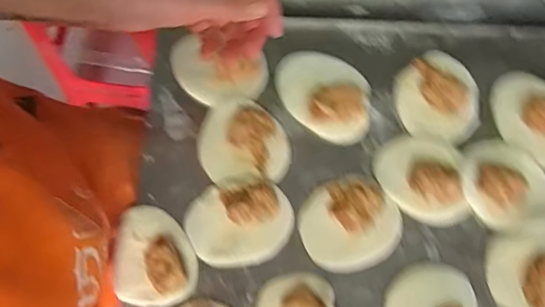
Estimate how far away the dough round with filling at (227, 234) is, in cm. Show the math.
Opposite edges: (182, 225), (294, 225)
Physical size ≈ 10.7 cm
Size in the image = 294 − 182 = 112 px
Focal length ≈ 490 px
Distance from the camera = focal length × physical size / size in the image = 490 × 10.7 / 112 = 46.8 cm
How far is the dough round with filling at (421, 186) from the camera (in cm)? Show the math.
Opposite edges: (372, 165), (461, 165)
Physical size ≈ 8.9 cm
Size in the image = 461 − 372 = 89 px
Distance from the camera = focal length × physical size / size in the image = 490 × 8.9 / 89 = 49.0 cm
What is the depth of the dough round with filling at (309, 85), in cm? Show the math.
Opposite edges: (276, 91), (371, 91)
Physical size ≈ 9.9 cm
Size in the image = 371 − 276 = 95 px
Distance from the camera = focal length × physical size / size in the image = 490 × 9.9 / 95 = 51.1 cm
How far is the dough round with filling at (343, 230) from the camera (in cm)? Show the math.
Opposite edges: (297, 223), (402, 223)
Physical size ≈ 10.2 cm
Size in the image = 402 − 297 = 105 px
Distance from the camera = focal length × physical size / size in the image = 490 × 10.2 / 105 = 47.6 cm
